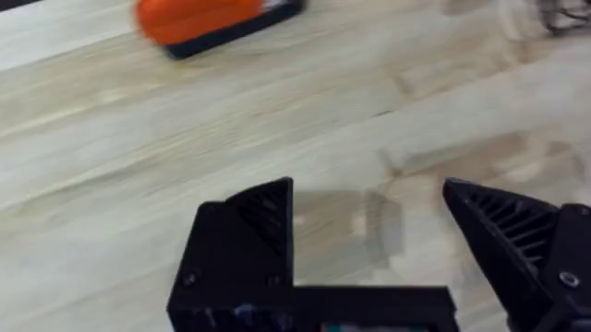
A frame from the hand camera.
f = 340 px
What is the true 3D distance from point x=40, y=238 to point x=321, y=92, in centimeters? 41.1 centimeters
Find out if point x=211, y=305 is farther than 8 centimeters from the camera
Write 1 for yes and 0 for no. 1
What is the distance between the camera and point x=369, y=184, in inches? 17.7 inches
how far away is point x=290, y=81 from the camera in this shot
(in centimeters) 47.3 centimeters
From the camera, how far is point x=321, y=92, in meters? 0.471 meters
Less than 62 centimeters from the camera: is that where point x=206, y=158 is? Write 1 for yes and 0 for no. 1
